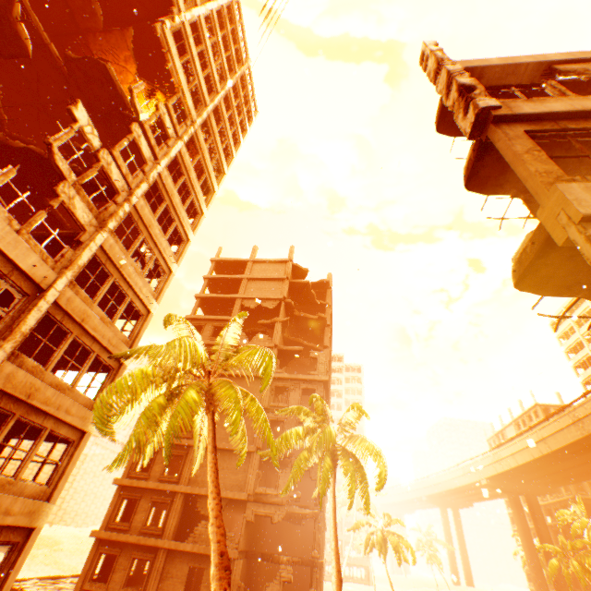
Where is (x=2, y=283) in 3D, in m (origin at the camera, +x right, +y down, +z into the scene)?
(-10.08, -0.43, 10.16)

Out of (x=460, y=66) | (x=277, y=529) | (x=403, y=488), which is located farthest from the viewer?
(x=403, y=488)

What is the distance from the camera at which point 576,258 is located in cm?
402

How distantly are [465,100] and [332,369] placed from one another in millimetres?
73296

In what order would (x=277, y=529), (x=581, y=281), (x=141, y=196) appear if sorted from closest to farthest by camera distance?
1. (x=581, y=281)
2. (x=141, y=196)
3. (x=277, y=529)

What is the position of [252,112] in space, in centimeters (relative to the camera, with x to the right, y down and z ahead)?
(-474, -2024, 3262)

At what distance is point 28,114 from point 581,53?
25687 millimetres

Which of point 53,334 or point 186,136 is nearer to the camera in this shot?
point 53,334

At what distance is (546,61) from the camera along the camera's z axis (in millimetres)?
6957

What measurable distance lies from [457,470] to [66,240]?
70.0 metres

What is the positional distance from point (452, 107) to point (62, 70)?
65.8ft

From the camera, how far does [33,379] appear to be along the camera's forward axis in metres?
9.57

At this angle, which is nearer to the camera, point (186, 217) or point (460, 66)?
point (460, 66)

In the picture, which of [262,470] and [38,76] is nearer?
[38,76]

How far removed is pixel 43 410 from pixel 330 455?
41.7 ft

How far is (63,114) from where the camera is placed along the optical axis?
17.5 metres

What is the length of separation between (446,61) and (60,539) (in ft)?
164

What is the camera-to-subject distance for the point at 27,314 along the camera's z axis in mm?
9281

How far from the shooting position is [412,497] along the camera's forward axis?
2817 inches

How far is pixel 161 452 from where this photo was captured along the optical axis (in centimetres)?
2375

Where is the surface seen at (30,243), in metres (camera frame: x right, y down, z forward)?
(-8.51, -1.67, 9.48)

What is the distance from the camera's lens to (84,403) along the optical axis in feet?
38.4

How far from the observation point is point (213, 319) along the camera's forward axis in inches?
1260
